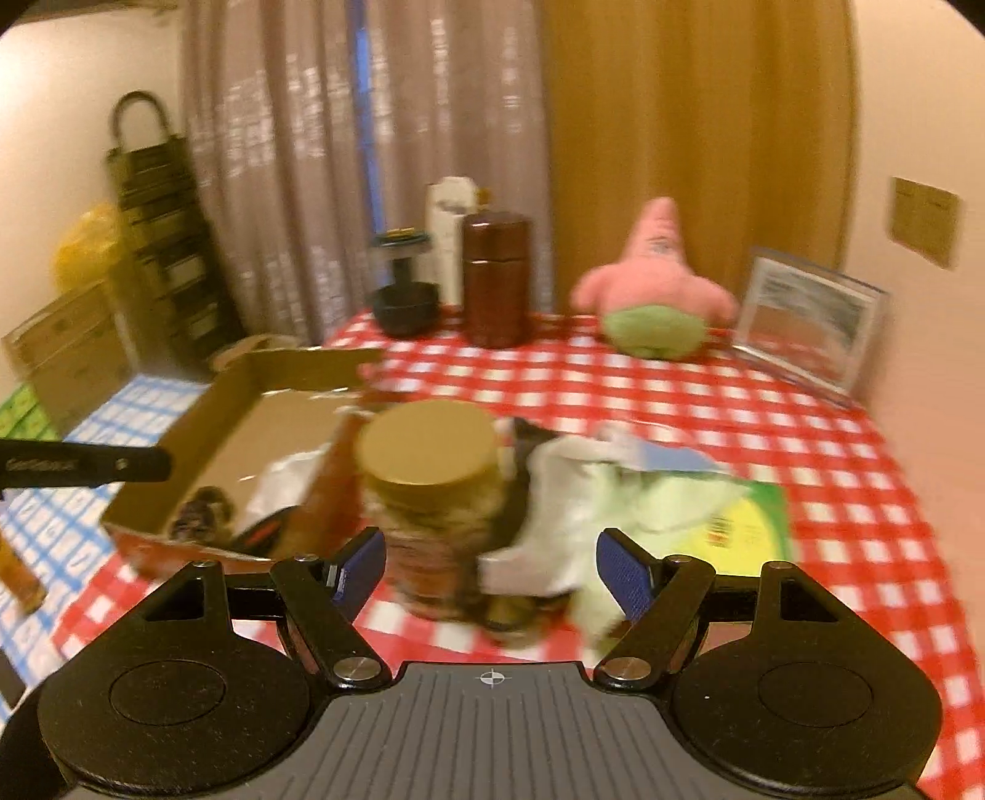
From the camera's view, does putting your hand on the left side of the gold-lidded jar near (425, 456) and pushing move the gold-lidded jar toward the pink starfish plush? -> yes
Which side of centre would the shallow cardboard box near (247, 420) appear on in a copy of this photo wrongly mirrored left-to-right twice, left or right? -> left
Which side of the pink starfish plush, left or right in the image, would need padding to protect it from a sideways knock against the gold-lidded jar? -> left
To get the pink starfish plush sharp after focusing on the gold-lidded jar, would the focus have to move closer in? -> no
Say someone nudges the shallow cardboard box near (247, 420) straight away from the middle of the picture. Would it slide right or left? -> left
